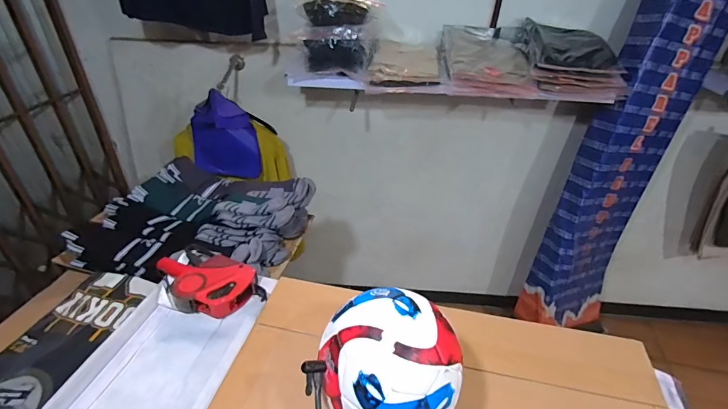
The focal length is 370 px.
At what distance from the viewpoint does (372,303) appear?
1.778ft

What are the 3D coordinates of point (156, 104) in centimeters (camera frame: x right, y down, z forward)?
(-94.8, -46.1, 173.0)

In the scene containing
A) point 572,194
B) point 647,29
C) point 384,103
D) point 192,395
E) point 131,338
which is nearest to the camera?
point 192,395

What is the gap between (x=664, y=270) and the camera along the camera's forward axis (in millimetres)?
1761

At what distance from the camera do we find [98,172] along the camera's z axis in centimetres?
194.9

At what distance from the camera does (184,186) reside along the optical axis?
1243 millimetres

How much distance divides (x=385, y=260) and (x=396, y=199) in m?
0.338

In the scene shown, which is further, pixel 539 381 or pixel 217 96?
pixel 217 96

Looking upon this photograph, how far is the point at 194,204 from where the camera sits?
1.163 m

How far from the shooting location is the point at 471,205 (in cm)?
177.5

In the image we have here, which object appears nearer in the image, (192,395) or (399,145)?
(192,395)

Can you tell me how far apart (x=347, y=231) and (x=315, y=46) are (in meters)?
0.959

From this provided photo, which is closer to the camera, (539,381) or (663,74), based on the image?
(539,381)

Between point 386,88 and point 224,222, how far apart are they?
27.36 inches

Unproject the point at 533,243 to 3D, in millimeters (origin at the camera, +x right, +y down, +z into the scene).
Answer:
(839, 192, 1823)

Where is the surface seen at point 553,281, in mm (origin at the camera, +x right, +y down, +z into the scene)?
(798, 323, 1552)

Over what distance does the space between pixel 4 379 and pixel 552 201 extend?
6.253 feet

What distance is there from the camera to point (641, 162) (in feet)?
4.726

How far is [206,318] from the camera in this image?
0.784 meters

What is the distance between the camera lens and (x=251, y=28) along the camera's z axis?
4.086 ft

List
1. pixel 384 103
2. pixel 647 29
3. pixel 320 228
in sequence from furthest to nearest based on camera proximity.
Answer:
pixel 320 228, pixel 384 103, pixel 647 29

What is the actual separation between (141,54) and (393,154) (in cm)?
119.7

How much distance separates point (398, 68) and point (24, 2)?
154.2cm
